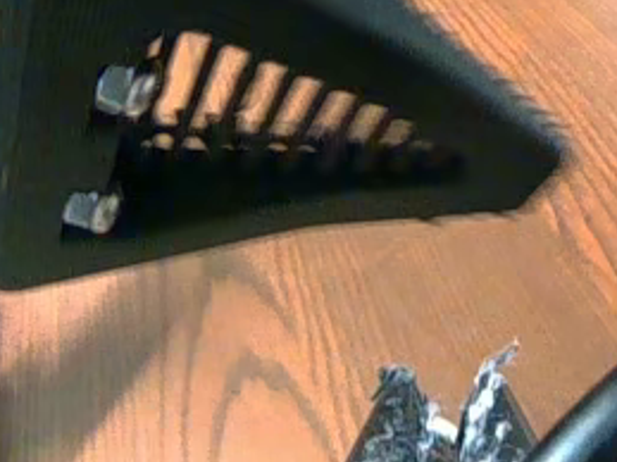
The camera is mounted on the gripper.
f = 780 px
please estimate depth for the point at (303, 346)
0.494 m

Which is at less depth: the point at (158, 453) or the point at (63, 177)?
the point at (63, 177)

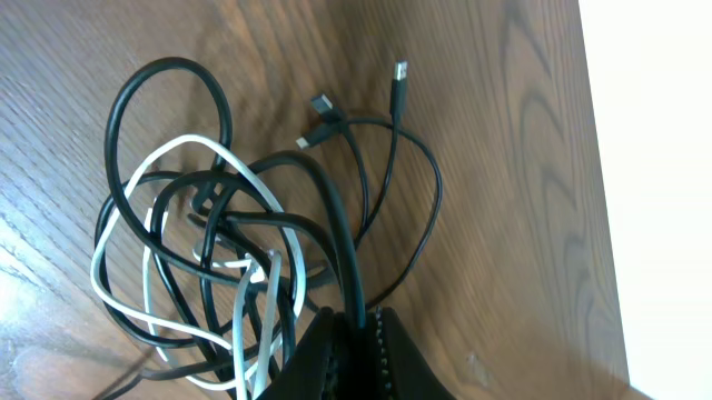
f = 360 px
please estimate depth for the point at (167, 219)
0.245 m

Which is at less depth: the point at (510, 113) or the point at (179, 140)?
the point at (179, 140)

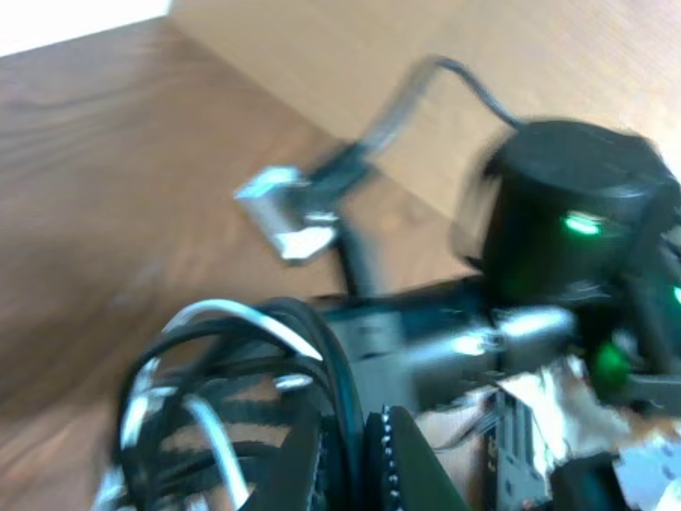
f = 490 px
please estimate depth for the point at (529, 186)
0.174 m

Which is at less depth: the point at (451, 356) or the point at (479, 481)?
the point at (451, 356)

